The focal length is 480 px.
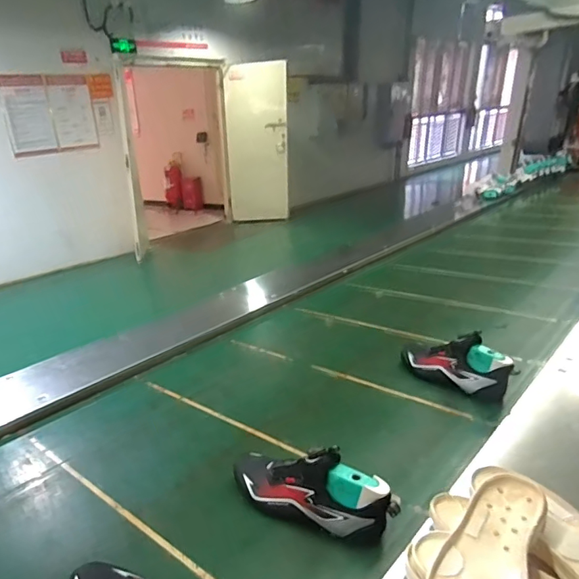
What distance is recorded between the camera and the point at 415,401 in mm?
1041

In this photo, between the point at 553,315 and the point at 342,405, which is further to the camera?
the point at 553,315

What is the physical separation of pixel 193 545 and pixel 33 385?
683 millimetres

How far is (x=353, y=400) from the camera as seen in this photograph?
1.046m

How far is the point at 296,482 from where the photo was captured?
701 mm

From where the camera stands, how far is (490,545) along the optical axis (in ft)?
1.793

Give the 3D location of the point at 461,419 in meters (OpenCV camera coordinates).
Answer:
(0.337, 0.267, 0.969)

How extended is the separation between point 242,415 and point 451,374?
0.465 m

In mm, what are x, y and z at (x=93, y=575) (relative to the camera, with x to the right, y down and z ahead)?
(-257, 377, 543)

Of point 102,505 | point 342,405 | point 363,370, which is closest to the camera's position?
point 102,505

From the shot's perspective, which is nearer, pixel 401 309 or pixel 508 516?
pixel 508 516

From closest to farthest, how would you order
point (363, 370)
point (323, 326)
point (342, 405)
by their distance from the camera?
point (342, 405)
point (363, 370)
point (323, 326)

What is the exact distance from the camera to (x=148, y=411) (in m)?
1.015

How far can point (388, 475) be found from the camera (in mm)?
811

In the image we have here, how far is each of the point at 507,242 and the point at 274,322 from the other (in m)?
1.458

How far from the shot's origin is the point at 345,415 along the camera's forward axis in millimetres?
991

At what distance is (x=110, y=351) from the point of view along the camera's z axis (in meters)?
1.237

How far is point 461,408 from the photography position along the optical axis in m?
1.002

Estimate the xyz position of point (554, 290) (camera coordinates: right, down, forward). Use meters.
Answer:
(0.809, 0.029, 1.636)

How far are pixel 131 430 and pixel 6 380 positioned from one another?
402 millimetres

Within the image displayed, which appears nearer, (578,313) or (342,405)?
(342,405)

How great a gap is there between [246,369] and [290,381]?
0.398 ft

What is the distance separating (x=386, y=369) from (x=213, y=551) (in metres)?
0.658
